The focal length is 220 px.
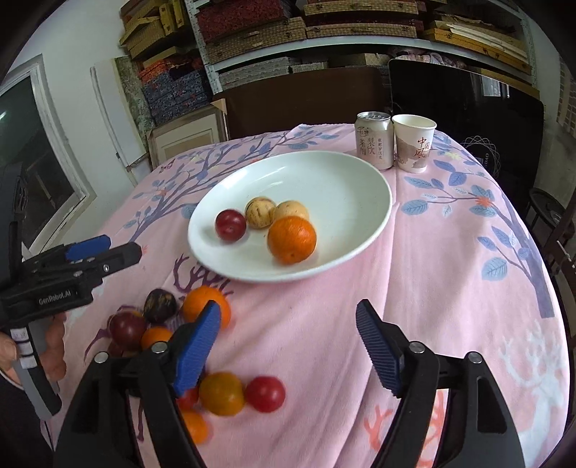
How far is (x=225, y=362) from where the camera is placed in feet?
0.559

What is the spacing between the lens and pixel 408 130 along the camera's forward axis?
0.832 ft

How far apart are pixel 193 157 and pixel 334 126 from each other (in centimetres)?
39.5

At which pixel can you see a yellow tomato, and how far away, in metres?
(221, 393), 0.125 metres

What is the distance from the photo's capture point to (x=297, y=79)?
0.852m

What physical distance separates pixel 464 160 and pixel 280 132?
44.0cm

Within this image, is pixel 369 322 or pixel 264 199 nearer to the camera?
pixel 369 322

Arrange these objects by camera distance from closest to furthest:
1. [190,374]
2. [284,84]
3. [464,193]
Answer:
1. [190,374]
2. [464,193]
3. [284,84]

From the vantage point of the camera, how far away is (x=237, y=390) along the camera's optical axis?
0.428 ft

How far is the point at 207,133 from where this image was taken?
1.081 metres

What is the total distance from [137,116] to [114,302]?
1.513 m

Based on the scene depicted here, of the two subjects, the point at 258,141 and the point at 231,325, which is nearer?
the point at 231,325

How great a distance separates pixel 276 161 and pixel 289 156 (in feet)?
0.078

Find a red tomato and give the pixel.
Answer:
[265, 394]

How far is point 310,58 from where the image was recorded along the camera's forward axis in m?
0.876

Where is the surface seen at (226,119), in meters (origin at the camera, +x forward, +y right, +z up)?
(1.038, -0.344, 0.690)

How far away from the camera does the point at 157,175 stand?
21.95 inches

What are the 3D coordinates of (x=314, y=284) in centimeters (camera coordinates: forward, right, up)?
(20.9, 2.4, -3.7)

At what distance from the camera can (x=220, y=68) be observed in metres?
0.873
